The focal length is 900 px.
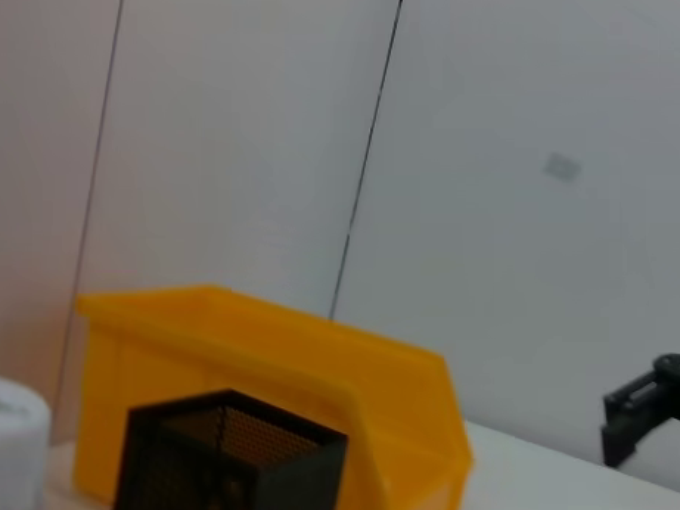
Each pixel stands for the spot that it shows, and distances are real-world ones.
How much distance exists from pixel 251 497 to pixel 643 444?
0.59m

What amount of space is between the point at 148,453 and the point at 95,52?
27.5 centimetres

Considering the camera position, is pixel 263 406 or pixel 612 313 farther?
pixel 612 313

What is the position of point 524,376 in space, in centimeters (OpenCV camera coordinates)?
(17.7, 11.7, 86.6)

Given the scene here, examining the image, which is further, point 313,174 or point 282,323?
point 313,174

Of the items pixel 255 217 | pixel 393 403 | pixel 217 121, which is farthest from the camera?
pixel 255 217

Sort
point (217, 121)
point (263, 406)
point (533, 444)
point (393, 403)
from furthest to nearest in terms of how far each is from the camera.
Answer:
point (533, 444) > point (217, 121) > point (393, 403) > point (263, 406)

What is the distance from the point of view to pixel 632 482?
79.2cm

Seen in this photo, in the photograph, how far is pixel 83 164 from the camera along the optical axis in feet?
1.81

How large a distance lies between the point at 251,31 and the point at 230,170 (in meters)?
0.10

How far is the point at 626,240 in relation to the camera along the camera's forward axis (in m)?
0.83

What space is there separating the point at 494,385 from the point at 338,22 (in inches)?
14.68

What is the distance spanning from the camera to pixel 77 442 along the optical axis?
0.52m

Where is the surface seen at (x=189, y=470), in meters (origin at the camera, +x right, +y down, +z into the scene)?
(-0.060, 0.086, 0.353)

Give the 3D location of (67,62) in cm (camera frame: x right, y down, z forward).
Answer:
(-15.7, -11.0, 52.1)

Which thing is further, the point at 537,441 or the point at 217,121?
the point at 537,441

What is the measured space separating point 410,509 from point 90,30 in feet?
1.08

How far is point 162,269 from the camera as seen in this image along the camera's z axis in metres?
0.65

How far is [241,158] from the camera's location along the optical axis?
0.71m

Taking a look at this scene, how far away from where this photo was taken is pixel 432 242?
2.955 ft

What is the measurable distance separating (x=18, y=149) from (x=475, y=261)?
0.50 m

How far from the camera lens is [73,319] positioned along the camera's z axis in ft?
1.89

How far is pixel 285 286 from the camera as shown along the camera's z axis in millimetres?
832
